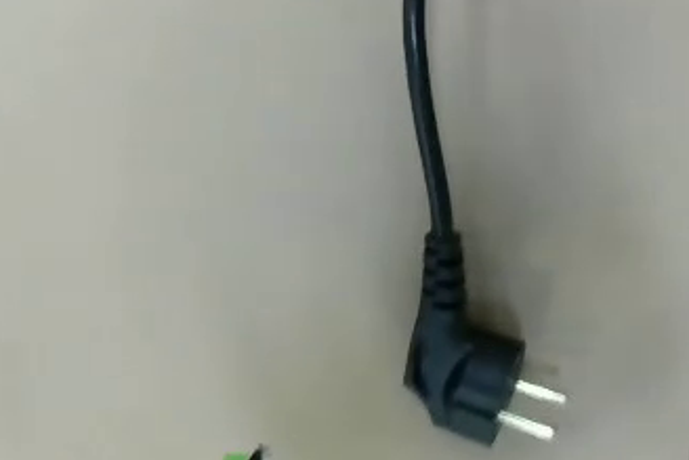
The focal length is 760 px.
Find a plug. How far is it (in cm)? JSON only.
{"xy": [465, 366], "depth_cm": 23.2}
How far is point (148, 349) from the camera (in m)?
0.259
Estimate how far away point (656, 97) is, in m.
0.247
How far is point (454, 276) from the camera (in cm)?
22.9
